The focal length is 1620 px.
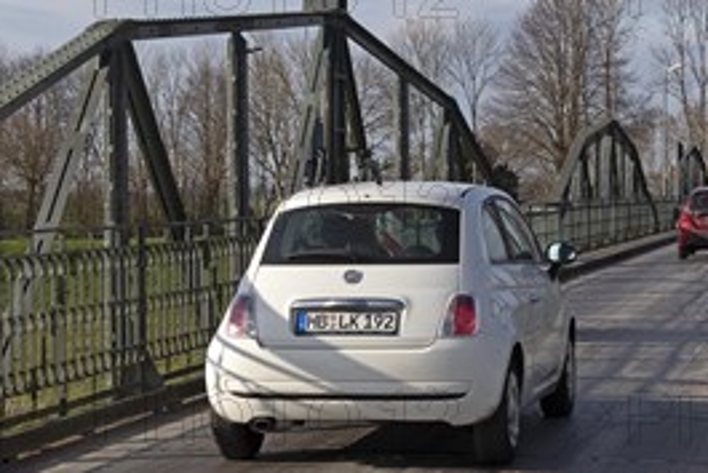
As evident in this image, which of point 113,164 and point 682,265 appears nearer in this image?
point 113,164

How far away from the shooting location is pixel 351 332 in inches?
348

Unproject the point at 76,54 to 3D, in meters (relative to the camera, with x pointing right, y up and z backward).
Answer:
(-2.01, 1.31, -11.75)

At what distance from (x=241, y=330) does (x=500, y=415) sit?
1.52 m

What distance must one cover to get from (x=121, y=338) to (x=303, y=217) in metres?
2.24

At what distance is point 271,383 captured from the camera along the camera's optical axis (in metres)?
8.87

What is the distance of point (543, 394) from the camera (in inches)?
410

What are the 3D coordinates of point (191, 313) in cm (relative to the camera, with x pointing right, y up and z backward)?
(-127, -61, -1263)

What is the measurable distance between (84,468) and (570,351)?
369 centimetres

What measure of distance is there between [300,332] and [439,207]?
1.19 m

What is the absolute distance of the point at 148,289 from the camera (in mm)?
11745

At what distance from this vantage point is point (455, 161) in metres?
23.0

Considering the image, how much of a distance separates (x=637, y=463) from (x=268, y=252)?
2.44 metres

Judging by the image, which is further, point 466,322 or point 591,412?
point 591,412

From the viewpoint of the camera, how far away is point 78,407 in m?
10.7

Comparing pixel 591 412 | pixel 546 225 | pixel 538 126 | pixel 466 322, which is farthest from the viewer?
pixel 538 126

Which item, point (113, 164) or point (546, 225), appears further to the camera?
point (546, 225)

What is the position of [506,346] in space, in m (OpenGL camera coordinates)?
(0.84, -0.61, -8.95)

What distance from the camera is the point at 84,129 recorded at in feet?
39.2

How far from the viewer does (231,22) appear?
14.2 meters

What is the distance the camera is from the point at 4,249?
10.1 meters

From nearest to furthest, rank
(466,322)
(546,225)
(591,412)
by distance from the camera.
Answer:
(466,322) → (591,412) → (546,225)

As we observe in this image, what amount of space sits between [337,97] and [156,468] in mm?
8931
